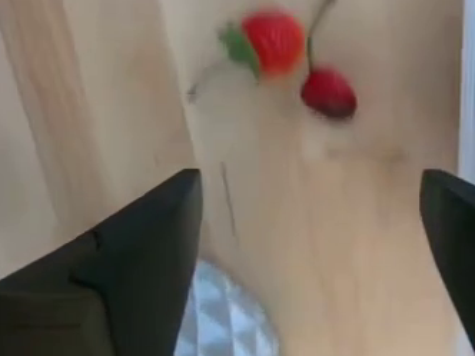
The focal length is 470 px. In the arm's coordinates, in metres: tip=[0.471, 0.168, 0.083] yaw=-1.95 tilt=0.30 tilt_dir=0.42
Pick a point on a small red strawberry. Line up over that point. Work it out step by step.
Small red strawberry: pixel (271, 40)
Spot straight below the gripper: (351, 126)
Error right in the picture ≈ -0.029 m
Error up in the picture ≈ 0.034 m
Picture right, in the arm's axes = (cos(yaw), sin(yaw)) = (cos(-1.95), sin(-1.95)) = (-0.370, -0.929)
Picture up, in the arm's axes = (-sin(yaw), cos(yaw)) = (0.929, -0.370)
Move = error right × picture right + error up × picture up = -0.029 × (-0.370, -0.929) + 0.034 × (0.929, -0.370) = (0.042, 0.014) m
Goal = tip + move = (0.471, 0.168) + (0.042, 0.014) = (0.513, 0.182) m
Distance to move = √(0.042² + 0.014²) = 0.044 m
Lined up before moving (within 0.02 m)? 0.044 ≥ 0.02, so no
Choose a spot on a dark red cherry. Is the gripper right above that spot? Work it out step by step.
Dark red cherry: pixel (328, 92)
Spot straight below the gripper: (351, 126)
Error right in the picture ≈ -0.008 m
Error up in the picture ≈ 0.015 m
Picture right, in the arm's axes = (cos(yaw), sin(yaw)) = (cos(-1.95), sin(-1.95)) = (-0.370, -0.929)
Picture up, in the arm's axes = (-sin(yaw), cos(yaw)) = (0.929, -0.370)
Move = error right × picture right + error up × picture up = -0.008 × (-0.370, -0.929) + 0.015 × (0.929, -0.370) = (0.017, 0.002) m
Goal = tip + move = (0.471, 0.168) + (0.017, 0.002) = (0.488, 0.170) m
Distance to move = √(0.017² + 0.002²) = 0.017 m
Lined up (within 0.02 m)? 0.017 < 0.02, so yes
